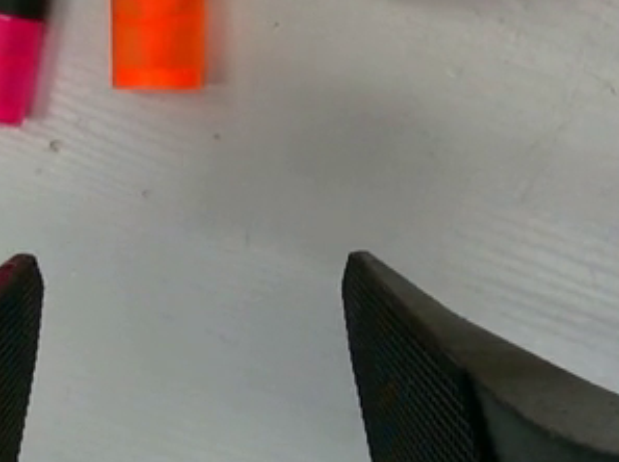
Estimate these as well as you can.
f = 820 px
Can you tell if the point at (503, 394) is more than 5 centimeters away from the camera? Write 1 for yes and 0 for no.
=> 1
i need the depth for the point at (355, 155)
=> ~23.7 centimeters
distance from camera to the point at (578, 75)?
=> ~22.8 centimeters
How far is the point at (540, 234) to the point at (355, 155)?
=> ~5.6 centimeters
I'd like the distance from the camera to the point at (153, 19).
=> ~21.6 centimeters
